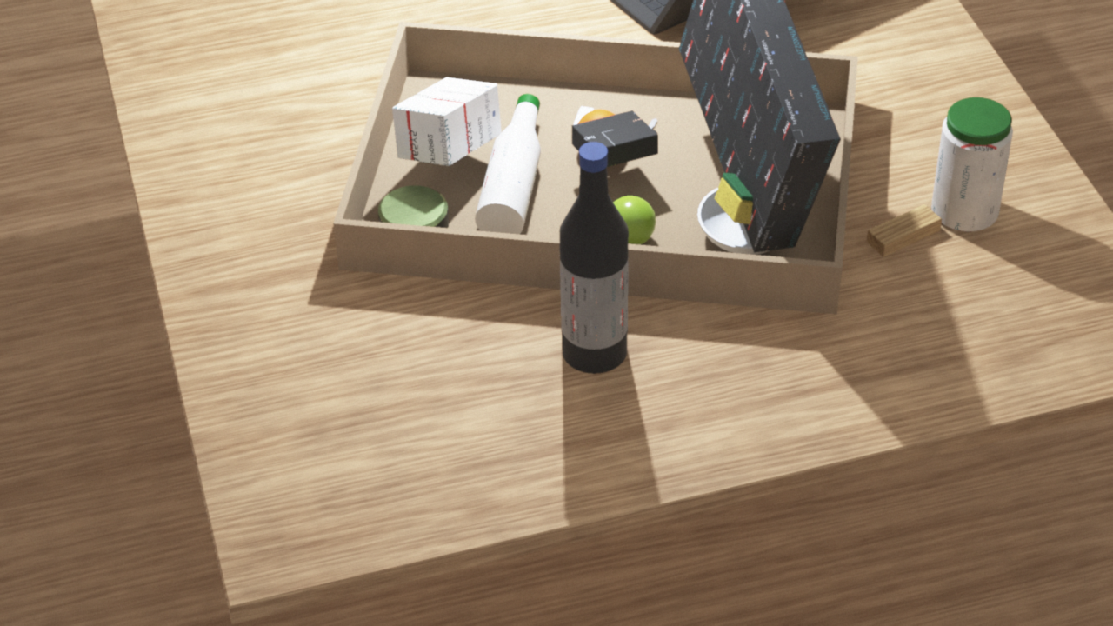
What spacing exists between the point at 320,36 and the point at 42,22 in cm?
147.4

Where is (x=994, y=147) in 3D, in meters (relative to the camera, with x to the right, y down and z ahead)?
(0.516, -0.195, 2.499)

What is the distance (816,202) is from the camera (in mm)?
2634

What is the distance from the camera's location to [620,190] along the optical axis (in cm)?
265.5

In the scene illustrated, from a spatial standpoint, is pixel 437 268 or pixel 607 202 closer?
pixel 607 202

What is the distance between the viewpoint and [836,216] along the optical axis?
2614 mm

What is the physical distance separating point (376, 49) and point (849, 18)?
0.648 metres

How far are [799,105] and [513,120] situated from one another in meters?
0.454

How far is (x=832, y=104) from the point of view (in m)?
2.770

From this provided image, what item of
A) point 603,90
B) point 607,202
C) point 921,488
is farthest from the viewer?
point 921,488

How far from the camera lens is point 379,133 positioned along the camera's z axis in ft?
8.811

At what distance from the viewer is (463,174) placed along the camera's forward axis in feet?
8.803

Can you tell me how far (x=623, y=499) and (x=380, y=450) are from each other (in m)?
0.279

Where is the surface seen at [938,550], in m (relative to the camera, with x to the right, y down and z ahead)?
(0.576, 0.358, 3.197)

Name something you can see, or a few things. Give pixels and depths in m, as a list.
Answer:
- bottle [594,271]: 2.321 m

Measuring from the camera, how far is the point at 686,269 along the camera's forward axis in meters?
2.481

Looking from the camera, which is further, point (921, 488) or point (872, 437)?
point (921, 488)

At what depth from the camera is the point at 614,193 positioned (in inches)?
104.41
